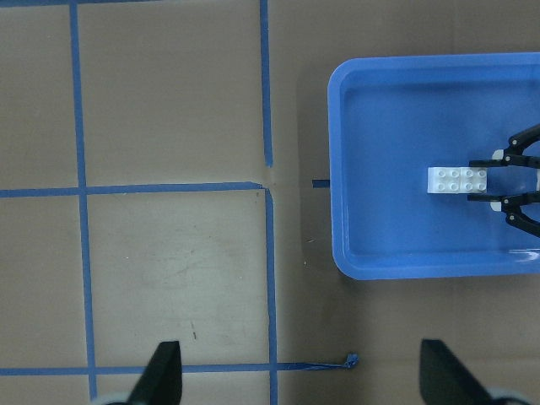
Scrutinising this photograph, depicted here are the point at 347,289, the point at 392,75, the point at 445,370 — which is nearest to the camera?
the point at 445,370

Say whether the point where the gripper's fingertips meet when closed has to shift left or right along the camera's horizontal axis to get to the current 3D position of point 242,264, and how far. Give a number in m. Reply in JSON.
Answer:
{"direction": "left", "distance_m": 0.051}

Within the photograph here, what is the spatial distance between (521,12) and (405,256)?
34.0 cm

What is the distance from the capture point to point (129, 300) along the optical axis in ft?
1.682

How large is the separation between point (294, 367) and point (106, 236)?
30.0 centimetres

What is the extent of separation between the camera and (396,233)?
0.505 metres

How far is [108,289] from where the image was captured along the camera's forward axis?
20.16 inches

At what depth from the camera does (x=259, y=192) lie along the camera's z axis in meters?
0.504

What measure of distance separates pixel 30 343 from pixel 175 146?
1.067 feet

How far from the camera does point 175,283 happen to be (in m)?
0.511

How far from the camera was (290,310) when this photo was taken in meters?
0.512

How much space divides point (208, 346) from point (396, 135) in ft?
1.203

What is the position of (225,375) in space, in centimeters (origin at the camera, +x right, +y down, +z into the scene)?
(-6.1, 22.7, 51.7)

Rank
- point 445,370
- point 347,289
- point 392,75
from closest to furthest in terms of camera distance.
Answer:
point 445,370 < point 392,75 < point 347,289

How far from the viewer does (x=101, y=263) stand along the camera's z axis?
51.0 centimetres

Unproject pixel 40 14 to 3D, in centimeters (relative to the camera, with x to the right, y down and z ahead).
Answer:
(-29.5, -24.1, 49.4)

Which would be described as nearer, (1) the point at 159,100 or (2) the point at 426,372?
(2) the point at 426,372

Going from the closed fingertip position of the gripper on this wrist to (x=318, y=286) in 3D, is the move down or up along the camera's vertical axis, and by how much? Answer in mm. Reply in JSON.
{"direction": "down", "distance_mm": 50}

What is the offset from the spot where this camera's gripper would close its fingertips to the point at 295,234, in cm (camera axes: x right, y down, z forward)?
(1.8, -1.8, 34.6)

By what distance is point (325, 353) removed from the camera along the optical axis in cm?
51.5

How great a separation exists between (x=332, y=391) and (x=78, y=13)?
0.588 m

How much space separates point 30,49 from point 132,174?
204 mm

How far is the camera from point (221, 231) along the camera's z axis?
0.507 m

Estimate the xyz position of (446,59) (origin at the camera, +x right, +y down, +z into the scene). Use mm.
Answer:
(205, -170, 460)

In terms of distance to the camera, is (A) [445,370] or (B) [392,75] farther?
(B) [392,75]

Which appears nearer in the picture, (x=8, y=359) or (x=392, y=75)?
(x=392, y=75)

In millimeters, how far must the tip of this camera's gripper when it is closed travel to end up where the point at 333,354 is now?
387
